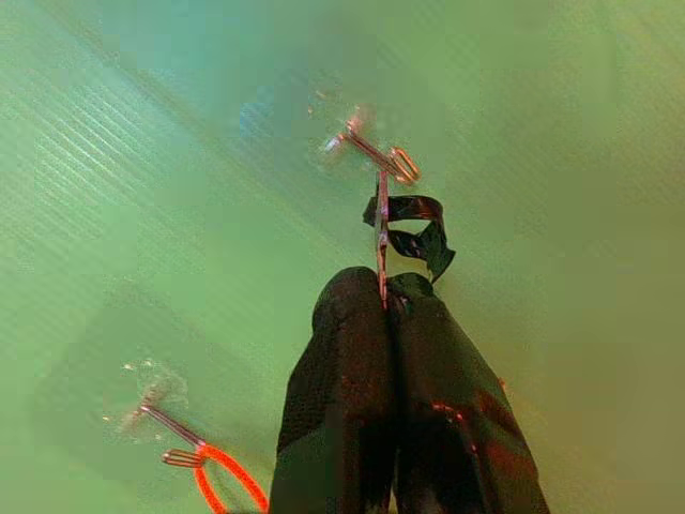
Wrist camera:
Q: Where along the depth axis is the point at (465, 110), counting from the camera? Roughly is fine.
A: 6 inches.
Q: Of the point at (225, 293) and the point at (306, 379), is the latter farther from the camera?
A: No.
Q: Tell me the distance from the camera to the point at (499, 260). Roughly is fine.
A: 6 inches.
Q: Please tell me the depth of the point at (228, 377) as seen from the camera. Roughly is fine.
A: 6 inches.
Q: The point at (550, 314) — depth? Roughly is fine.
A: 6 inches.
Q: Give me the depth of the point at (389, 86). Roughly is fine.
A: 6 inches.
